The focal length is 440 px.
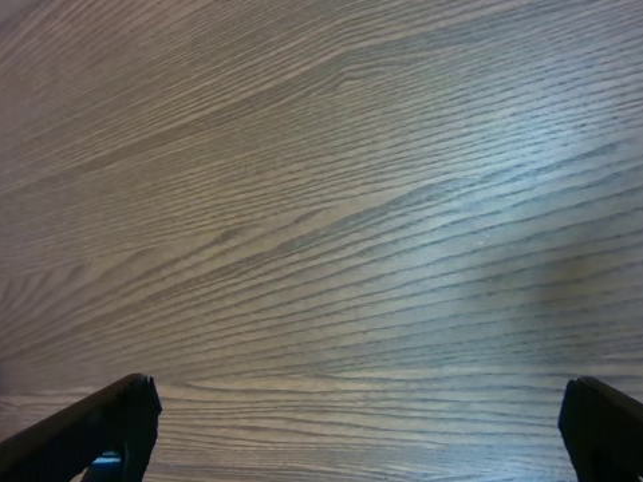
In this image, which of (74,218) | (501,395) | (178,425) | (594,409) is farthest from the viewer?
(74,218)

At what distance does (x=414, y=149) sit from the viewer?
0.28m

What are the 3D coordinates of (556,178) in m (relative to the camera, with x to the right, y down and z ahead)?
(0.138, -0.037, 0.243)

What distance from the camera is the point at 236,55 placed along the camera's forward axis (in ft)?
1.11

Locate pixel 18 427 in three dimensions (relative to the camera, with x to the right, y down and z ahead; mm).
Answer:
(-325, 202, 496)

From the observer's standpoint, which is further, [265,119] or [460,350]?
[265,119]

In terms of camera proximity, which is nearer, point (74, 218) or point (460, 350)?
point (460, 350)

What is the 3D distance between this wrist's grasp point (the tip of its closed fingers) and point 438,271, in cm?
19.7

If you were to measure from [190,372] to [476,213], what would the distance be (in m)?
0.27

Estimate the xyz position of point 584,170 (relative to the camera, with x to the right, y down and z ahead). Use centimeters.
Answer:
(15.1, -4.0, 23.6)

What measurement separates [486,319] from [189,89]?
11.37 inches

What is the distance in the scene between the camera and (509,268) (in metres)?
0.26

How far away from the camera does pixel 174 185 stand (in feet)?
1.23

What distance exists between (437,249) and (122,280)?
288 millimetres

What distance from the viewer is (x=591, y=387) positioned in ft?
0.26

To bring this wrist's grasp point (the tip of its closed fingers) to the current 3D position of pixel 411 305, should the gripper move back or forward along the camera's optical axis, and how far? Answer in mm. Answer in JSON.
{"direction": "forward", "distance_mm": 194}

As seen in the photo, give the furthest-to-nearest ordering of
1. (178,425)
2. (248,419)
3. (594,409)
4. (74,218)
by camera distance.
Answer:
1. (74,218)
2. (178,425)
3. (248,419)
4. (594,409)

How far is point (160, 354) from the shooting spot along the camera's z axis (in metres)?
0.40

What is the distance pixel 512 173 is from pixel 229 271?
0.22 meters

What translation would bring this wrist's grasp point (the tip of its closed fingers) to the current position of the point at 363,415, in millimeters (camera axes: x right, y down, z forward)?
(23, 91, 215)

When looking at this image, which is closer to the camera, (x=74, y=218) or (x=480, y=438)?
(x=480, y=438)

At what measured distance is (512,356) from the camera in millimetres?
261

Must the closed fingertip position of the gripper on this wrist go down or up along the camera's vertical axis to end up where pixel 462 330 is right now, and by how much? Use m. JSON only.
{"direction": "down", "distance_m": 0.023}

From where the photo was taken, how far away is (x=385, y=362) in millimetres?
300

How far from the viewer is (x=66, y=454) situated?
2.76 inches

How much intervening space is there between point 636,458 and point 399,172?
0.768ft

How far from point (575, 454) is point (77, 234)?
0.45 m
